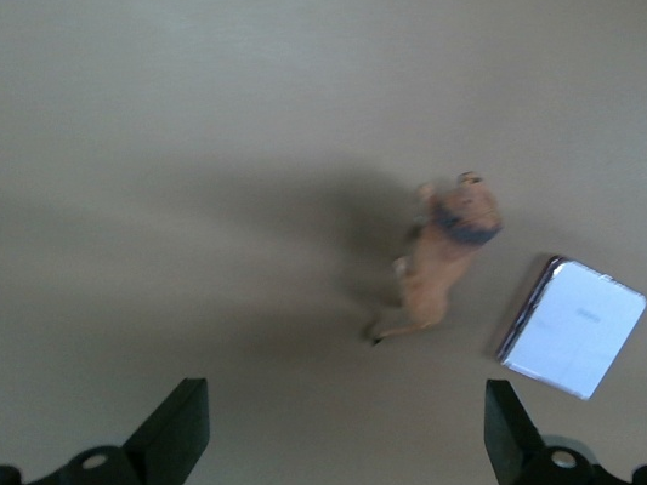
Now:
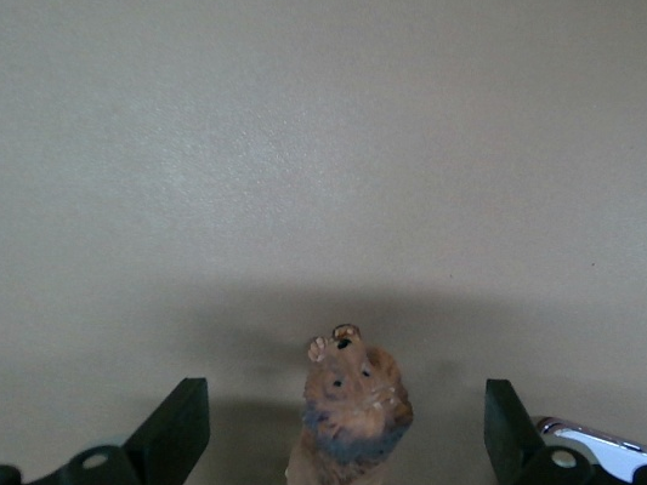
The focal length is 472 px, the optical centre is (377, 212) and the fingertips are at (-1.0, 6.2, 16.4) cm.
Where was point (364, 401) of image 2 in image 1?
[486, 211]
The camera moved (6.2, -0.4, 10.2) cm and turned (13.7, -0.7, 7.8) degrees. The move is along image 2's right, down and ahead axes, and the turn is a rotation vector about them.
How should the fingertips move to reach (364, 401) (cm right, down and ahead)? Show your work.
Match in image 1: (486, 211)
Lens distortion: small
With the camera's turn undone = (486, 211) rotated by (-13.7, 0.7, -7.8) degrees = (502, 310)
Shift in x = 502 − 364 = 138 px
Pixels from centre = 502 − 377 = 125 px
Depth = (focal length × move right − pixels from centre × move ahead) / shift = (472 × 6.2 − 125 × 10.2) / 138 = (2926.4 − 1275) / 138 = 1651.4 / 138 = 12.0 cm
Right of the camera = (x − centre x) × depth / focal length = (364 − 377) × 12.0 / 472 = -0.3 cm
Down from the camera = (y − centre y) × depth / focal length = (401 − 212) × 12.0 / 472 = 4.8 cm
From the fingertips = (right, down, depth) − fingertips = (-0.3, 4.8, 12.0) − (-1.0, 6.2, 16.4) = (0.7, -1.4, -4.4) cm
Between the fingers? maybe
